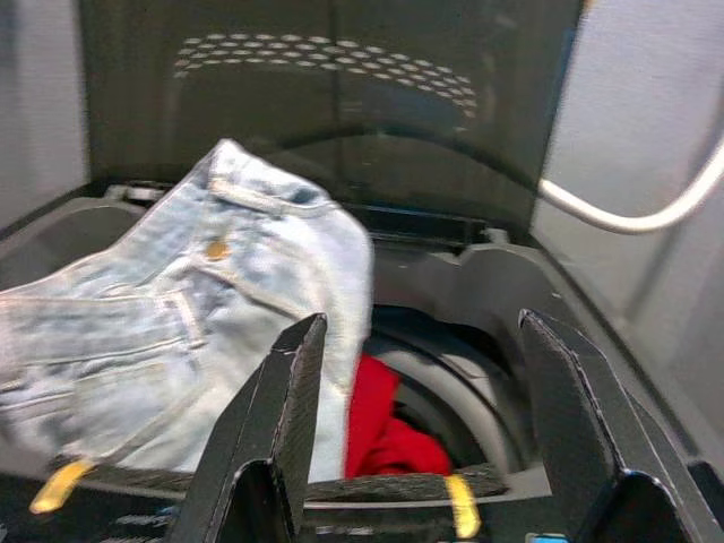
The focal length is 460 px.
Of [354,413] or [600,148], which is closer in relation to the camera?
[354,413]

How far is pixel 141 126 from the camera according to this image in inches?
16.43

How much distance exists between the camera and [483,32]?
1.312 feet

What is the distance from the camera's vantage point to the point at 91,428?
0.909 feet

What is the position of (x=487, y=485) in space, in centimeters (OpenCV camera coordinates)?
(5.2, 9.2, 19.9)

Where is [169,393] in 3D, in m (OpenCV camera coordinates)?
(-0.128, 0.079, 0.300)

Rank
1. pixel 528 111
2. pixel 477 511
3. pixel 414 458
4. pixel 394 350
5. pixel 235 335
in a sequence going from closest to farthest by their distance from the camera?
1. pixel 477 511
2. pixel 235 335
3. pixel 414 458
4. pixel 528 111
5. pixel 394 350

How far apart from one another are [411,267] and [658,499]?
39.5 centimetres

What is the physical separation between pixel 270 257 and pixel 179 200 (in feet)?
0.429

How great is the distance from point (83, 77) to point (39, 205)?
4.73 inches

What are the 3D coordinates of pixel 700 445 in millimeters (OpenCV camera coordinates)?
(169, 88, 233)

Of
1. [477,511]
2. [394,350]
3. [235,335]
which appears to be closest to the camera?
[477,511]

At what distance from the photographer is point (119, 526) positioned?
0.171 metres

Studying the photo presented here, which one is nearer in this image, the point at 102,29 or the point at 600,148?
the point at 102,29

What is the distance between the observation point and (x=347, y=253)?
1.083ft

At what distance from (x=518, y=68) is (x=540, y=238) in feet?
0.520

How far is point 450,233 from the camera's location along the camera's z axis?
17.79 inches

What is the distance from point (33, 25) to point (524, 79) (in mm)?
537

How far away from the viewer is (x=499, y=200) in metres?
0.454

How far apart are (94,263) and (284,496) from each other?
353mm

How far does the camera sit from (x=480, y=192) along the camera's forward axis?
0.453 meters

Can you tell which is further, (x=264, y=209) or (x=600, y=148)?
(x=600, y=148)

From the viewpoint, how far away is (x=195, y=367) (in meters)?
0.313
